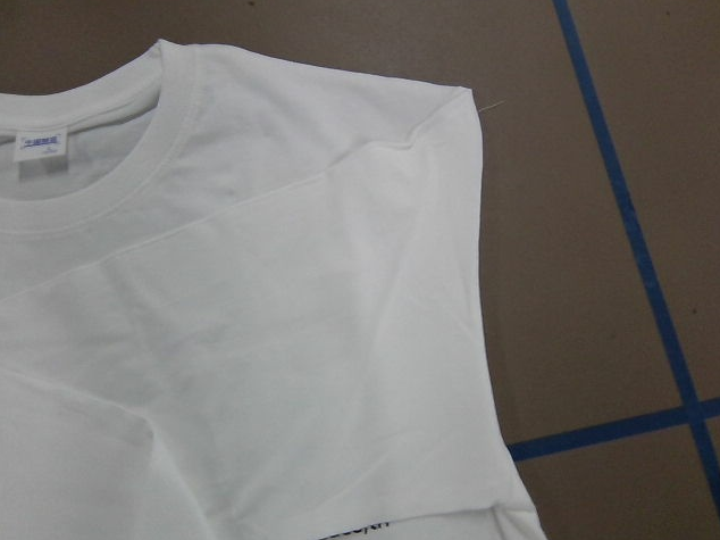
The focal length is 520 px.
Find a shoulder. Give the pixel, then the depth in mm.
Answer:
(452,110), 343 mm

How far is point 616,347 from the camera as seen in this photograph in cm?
31.4

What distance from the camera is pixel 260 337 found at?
1.016 ft

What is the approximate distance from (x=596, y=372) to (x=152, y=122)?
0.316 metres

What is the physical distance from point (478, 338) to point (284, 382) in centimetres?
11.7

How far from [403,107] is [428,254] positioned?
0.100 meters

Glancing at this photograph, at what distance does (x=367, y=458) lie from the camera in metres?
0.296

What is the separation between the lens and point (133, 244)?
1.050ft

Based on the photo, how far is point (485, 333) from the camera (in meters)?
0.314

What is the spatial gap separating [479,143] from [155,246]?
0.703 ft

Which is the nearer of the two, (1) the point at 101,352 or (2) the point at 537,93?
(1) the point at 101,352

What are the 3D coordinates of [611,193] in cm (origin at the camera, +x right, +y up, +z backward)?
(16.2, 4.9, -33.7)

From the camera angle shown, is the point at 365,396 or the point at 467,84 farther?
the point at 467,84

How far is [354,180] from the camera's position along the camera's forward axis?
334 millimetres

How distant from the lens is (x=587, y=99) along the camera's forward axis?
352mm

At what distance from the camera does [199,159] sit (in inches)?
13.13

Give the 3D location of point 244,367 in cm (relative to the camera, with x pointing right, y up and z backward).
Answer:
(-6.7, -5.7, -30.5)

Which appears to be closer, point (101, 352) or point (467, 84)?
point (101, 352)
